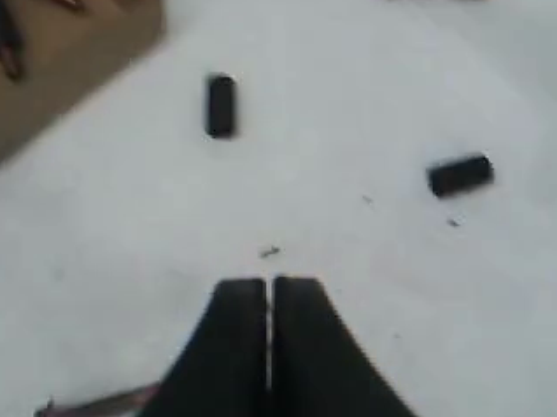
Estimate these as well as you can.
**At what distance from the camera does point (550, 242) appear? A rough figure will do. Spell it out.**
fifty centimetres

**In this photo, does point (319, 195) lie less than 26 centimetres from the point the shot was taken from? Answer yes or no.**
no

**Give the 3D distance separating point (538, 49) and point (319, 195). A rough figure will do. Spell it out.**
nineteen centimetres

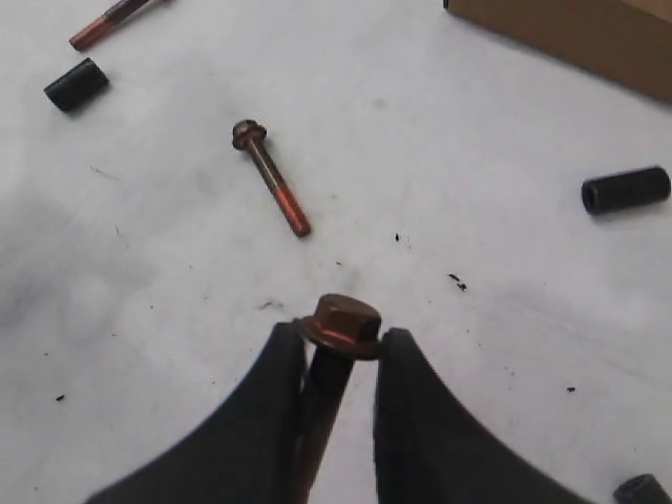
**At what distance from the camera does point (488, 144) appear? A rough figure will do. Spell it out.**
twenty-eight centimetres

**In this photo, does point (324, 351) lie less than 6.7 centimetres from the point the shot was taken from? Answer yes or no.**
no

**Give the 3D distance separating point (330, 211) and point (590, 28). A rough figure will do. Spell it out.**
sixteen centimetres

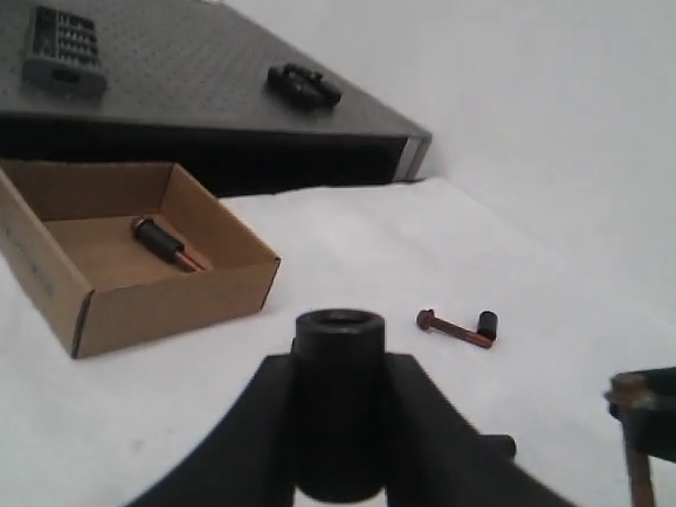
**At what distance from the camera does point (337, 335) appear? A rough figure will do. Spell it out.**
eleven centimetres

**In this photo, does point (377, 307) lie less than 30 centimetres from the point the shot was taken from? Answer yes or no.**
no

**Give the 3D distance separating point (423, 340) and point (108, 311). A rough figure will do. Spell it out.**
twenty-eight centimetres

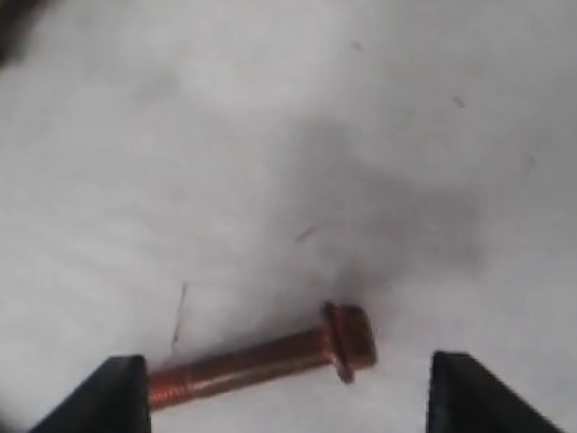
**At what distance from the camera does point (124, 345) appear? A rough figure will do. Spell it out.**
eighteen centimetres

**In this photo, does point (382, 363) lie less than 40 centimetres from the point the shot was taken from? Answer yes or no.**
yes

**Give the 3D distance separating point (389, 29) and point (222, 329). A rough figure will do. Spell it out.**
nine centimetres

